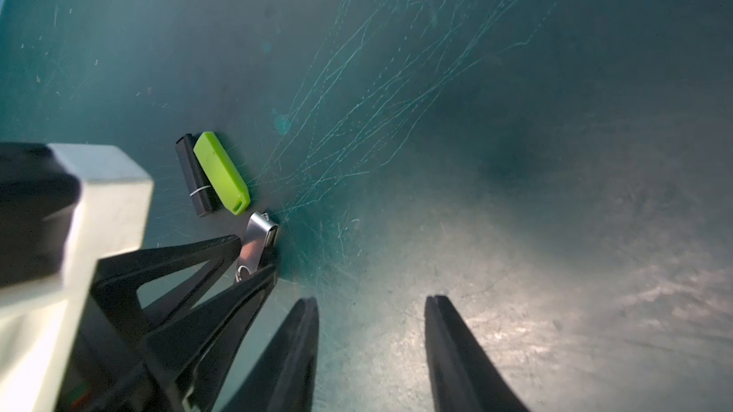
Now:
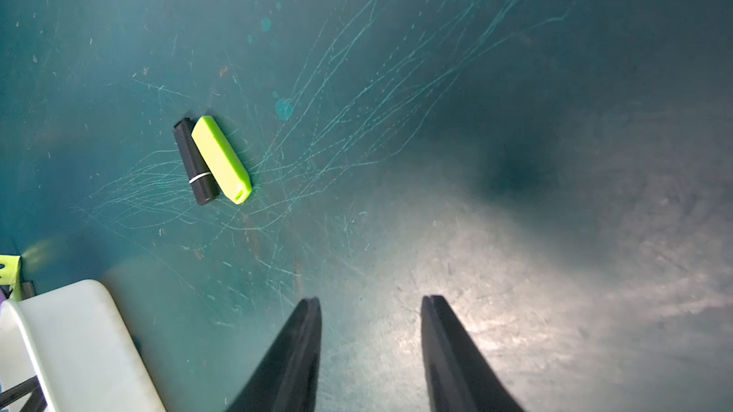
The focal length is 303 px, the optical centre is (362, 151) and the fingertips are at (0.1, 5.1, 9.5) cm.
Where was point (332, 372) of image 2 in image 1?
[326, 378]
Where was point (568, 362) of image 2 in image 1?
[545, 354]
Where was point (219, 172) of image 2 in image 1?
[219, 185]
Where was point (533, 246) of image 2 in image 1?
[511, 245]
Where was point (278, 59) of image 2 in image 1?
[277, 78]
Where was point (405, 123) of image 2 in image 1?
[393, 135]
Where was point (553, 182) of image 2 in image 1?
[525, 186]
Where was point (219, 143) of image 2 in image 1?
[220, 157]
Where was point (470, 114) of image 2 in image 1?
[451, 126]
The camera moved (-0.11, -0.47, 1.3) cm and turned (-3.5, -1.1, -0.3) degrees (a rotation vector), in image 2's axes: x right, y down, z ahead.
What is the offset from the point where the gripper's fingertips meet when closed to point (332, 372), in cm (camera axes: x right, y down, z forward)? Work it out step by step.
In image 1: (326, 378)
Lens distortion: small
Corrected for the turn = (326, 378) rotated by (3.5, 1.1, 0.3) degrees = (332, 350)
Disparity in y = 350 − 372 = -22 px
Pixels from centre = 350 − 151 = 199 px
Depth = (focal length × move down − pixels from centre × move ahead) / disparity = (303 × (-0.47) − 199 × 1.3) / (-22) = (-142.41 − 258.7) / (-22) = -401.11 / (-22) = 18.2 cm
Right of the camera ≈ -1.8 cm
Down from the camera ≈ 12.4 cm
From the fingertips = (right, down, depth) − fingertips = (-1.8, 12.4, 18.2) − (0.1, 5.1, 9.5) = (-1.9, 7.3, 8.7) cm
Would the fingertips close on that exact spot? no
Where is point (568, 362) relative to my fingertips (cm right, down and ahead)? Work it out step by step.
In image 1: (545, 354)
Lens distortion: small
Corrected for the turn = (545, 354) rotated by (3.5, 1.1, 0.3) degrees = (545, 331)
Disparity in y = 331 − 362 = -31 px
Pixels from centre = 331 − 151 = 180 px
Depth = (focal length × move down − pixels from centre × move ahead) / disparity = (303 × (-0.47) − 180 × 1.3) / (-31) = (-142.41 − 234) / (-31) = -376.41 / (-31) = 12.1 cm
Right of the camera ≈ 8.3 cm
Down from the camera ≈ 7.9 cm
From the fingertips = (right, down, depth) − fingertips = (8.3, 7.9, 12.1) − (0.1, 5.1, 9.5) = (8.2, 2.8, 2.6) cm
Would the fingertips close on that exact spot? no
